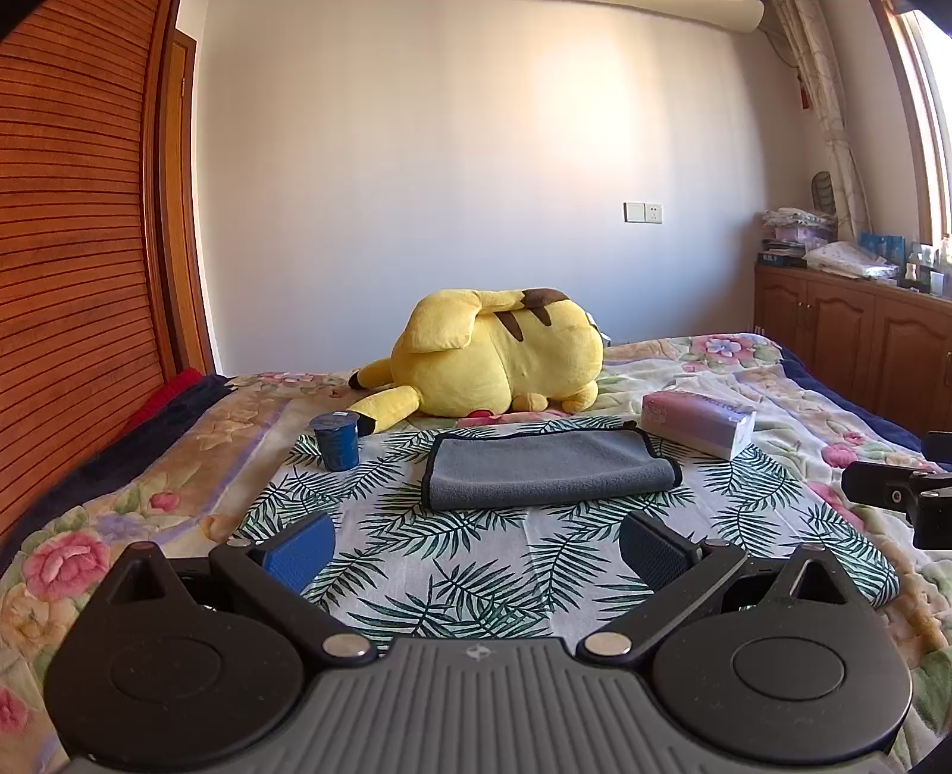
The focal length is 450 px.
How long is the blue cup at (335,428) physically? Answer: ~7.6 centimeters
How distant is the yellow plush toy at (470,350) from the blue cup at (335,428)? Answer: ~27.7 centimeters
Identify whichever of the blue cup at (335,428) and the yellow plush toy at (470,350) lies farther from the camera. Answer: the yellow plush toy
